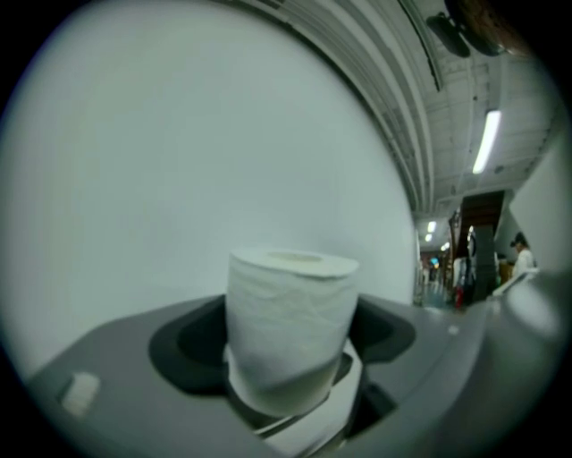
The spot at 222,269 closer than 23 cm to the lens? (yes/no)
yes
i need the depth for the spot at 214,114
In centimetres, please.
14.0
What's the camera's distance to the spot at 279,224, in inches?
7.5
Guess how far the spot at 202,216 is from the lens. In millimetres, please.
131
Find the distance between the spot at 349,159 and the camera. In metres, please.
0.383
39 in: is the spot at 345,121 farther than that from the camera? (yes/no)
no
